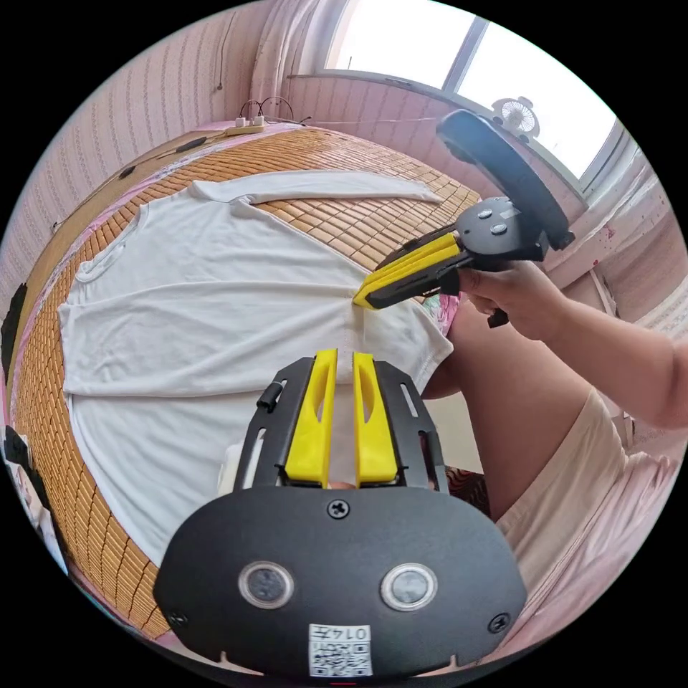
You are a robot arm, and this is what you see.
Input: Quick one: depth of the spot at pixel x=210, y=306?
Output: Around 8.3 inches.
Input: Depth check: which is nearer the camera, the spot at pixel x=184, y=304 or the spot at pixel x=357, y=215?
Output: The spot at pixel x=184, y=304.
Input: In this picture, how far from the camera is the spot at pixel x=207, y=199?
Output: Around 11.5 inches.
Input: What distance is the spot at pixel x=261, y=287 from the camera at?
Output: Around 9.3 inches.
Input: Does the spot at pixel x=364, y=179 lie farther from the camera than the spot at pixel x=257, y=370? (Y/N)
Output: Y.
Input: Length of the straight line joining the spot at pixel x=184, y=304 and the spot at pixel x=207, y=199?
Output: Around 11.3 inches.
